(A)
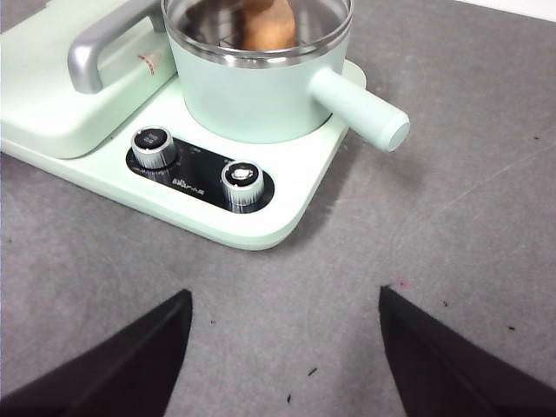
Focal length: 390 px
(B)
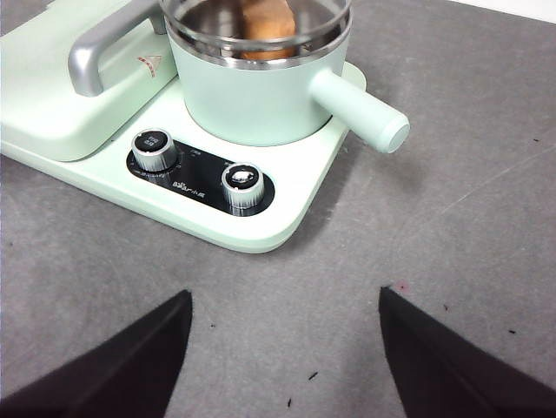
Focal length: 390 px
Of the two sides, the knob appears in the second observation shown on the left.
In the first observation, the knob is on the left.
